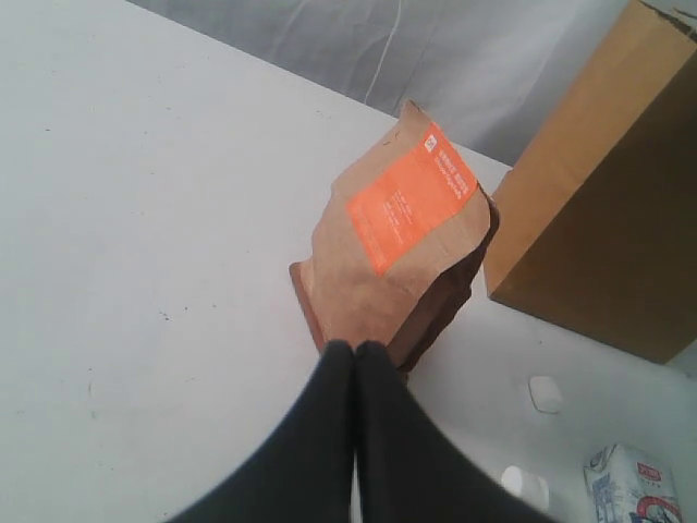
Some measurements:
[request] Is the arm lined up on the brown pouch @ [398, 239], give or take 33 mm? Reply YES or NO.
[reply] NO
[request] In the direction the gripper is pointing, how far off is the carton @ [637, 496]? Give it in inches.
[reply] Roughly 7.3 in ahead of the tips.
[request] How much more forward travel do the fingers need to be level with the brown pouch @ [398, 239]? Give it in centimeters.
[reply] Approx. 21.5 cm.
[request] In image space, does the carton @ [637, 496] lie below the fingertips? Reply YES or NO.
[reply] YES.
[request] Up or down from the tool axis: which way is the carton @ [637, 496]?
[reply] It's down.
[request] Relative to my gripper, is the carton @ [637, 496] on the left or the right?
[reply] Confirmed: right.
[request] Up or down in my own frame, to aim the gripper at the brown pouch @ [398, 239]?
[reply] Shift down.
